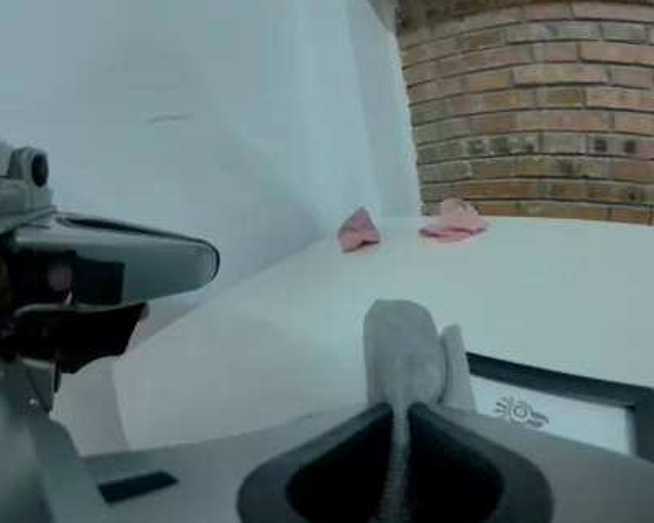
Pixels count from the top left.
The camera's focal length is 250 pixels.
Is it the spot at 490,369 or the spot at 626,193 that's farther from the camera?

The spot at 626,193

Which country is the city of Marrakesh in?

Marrakesh is in Morocco.

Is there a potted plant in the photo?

No

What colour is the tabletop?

White

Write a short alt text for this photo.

A gripper's view over a white surface with two crumpled pink items near a brick wall.

